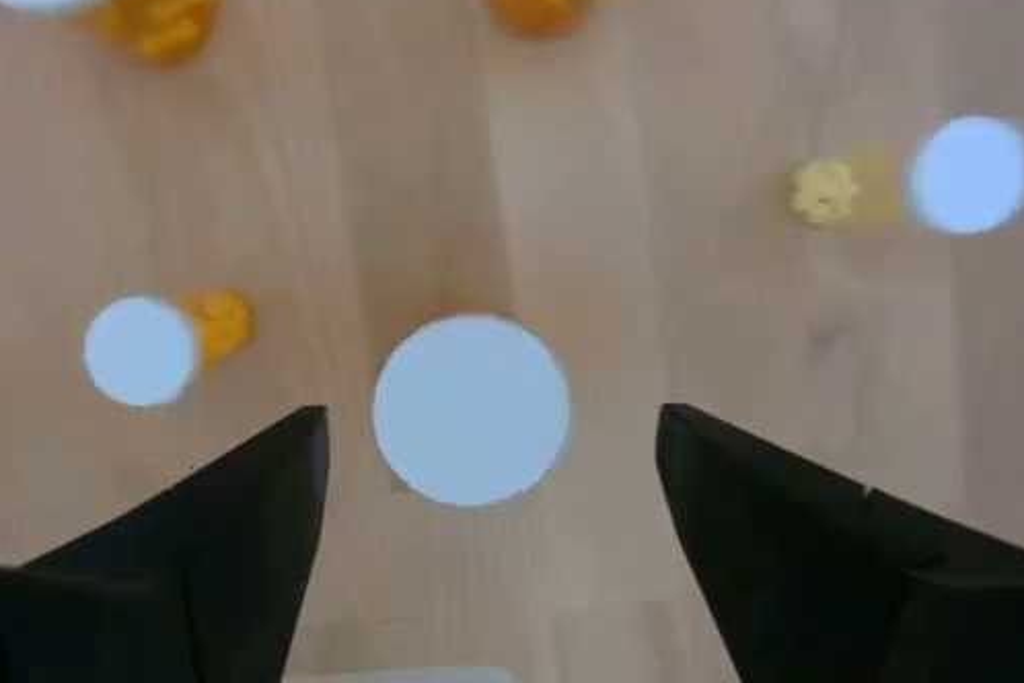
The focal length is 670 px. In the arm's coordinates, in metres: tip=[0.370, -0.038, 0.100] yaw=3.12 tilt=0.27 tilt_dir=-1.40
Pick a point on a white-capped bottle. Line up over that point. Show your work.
White-capped bottle: at (469, 410)
Going straight down, the gripper lands at: (484, 382)
Gap right in the image ≈ -0.003 m
Gap up in the image ≈ -0.006 m
Image right, in the arm's axes = (cos(yaw), sin(yaw)) = (cos(3.12), sin(3.12)) = (-1.000, 0.022)
Image up, in the arm's axes = (-sin(yaw), cos(yaw)) = (-0.022, -1.000)
Move = gap right × image right + gap up × image up = -0.003 × (-1.000, 0.022) + (-0.006) × (-0.022, -1.000) = (0.003, 0.006) m
Target = tip + move = (0.370, -0.038) + (0.003, 0.006) = (0.373, -0.032) m
Length of the move = √(0.003² + 0.006²) = 0.007 m
Lined up before the move (within 0.02 m)? 0.007 < 0.02, so yes
